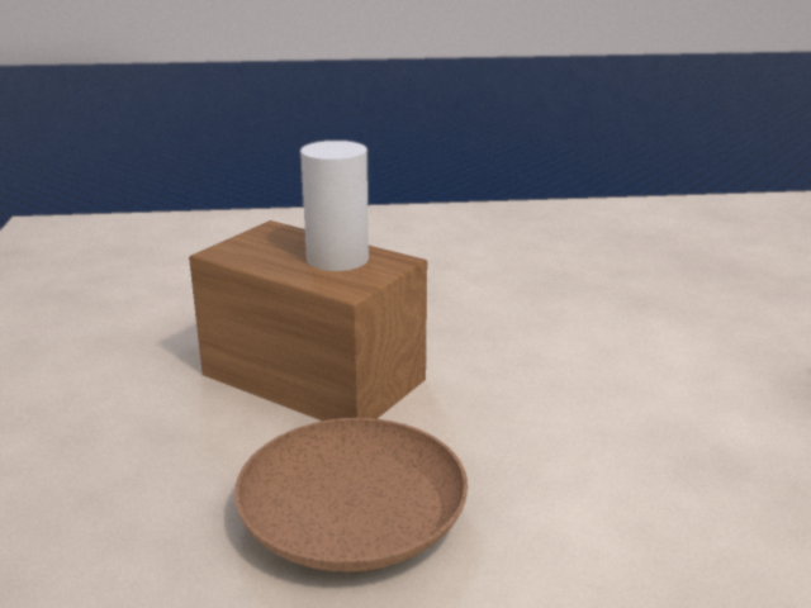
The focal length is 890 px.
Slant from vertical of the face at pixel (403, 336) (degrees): 0°
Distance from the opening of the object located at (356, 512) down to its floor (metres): 0.008 m
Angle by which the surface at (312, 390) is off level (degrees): 90°
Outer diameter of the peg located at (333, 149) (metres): 0.020 m
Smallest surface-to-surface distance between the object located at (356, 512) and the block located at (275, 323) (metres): 0.007 m
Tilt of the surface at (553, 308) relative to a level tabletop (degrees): 0°
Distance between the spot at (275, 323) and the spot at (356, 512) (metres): 0.069 m
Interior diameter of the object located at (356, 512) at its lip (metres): 0.059 m
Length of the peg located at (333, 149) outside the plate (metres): 0.036 m
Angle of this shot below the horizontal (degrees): 26°
